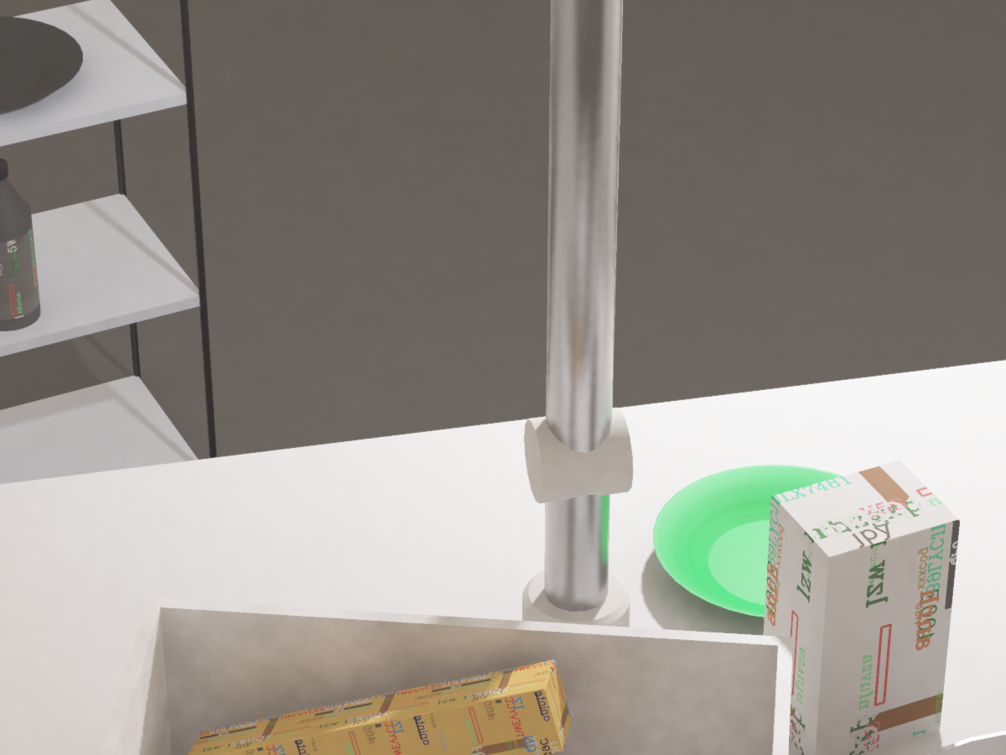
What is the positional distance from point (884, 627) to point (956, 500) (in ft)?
0.957

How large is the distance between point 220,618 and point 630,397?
1977 millimetres

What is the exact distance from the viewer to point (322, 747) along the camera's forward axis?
1807 mm

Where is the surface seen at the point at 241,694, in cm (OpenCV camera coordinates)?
(-15.6, 19.0, 187.5)

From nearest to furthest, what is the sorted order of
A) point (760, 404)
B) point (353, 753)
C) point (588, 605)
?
point (353, 753) < point (588, 605) < point (760, 404)

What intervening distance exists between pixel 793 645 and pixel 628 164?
7.940 feet

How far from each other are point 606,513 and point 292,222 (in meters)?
2.235

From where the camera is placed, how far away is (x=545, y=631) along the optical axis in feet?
5.987

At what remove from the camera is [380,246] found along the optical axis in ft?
13.414

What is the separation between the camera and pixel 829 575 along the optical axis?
71.80 inches

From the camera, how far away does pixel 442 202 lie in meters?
4.183

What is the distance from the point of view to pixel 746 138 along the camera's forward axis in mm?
4327

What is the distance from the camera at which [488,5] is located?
15.320ft

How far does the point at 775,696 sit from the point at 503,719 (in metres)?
0.167

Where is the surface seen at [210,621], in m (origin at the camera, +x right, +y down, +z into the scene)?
(-0.173, 0.144, 1.846)

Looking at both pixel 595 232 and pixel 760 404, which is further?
pixel 760 404

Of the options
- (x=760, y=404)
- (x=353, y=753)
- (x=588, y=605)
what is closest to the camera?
(x=353, y=753)

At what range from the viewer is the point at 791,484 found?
2126 mm

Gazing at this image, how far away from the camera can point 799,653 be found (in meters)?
1.884

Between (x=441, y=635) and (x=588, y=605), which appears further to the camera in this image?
(x=588, y=605)

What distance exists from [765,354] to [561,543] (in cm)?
194.3

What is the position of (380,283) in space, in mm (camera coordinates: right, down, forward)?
(-157, -120, 4010)
